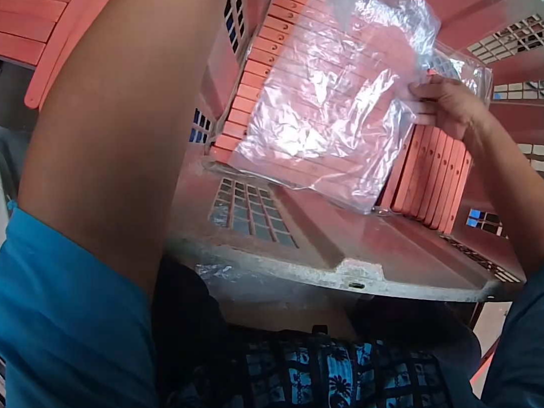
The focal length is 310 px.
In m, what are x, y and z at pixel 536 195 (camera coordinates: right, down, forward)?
(0.269, -0.006, 0.229)

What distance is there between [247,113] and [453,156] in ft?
1.060

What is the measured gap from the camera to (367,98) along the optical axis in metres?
0.362

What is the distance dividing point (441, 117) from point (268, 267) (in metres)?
0.316

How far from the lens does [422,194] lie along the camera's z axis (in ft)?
1.362

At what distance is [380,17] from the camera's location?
352 millimetres

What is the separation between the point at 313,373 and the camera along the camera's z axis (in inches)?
8.36

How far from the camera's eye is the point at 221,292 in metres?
0.530

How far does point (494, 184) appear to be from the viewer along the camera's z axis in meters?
0.281

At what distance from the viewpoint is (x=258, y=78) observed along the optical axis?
34.8cm

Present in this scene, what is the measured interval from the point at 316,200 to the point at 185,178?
15.8 cm

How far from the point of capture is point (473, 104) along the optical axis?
28.8 cm

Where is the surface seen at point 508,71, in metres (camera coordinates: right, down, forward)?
(0.406, -0.233, 0.380)

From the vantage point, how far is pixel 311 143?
0.373 metres

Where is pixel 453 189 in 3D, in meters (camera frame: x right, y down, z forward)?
(0.287, -0.022, 0.426)

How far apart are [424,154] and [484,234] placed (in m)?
0.200

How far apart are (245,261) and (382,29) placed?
36.7 cm

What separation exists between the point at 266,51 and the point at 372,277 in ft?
0.955
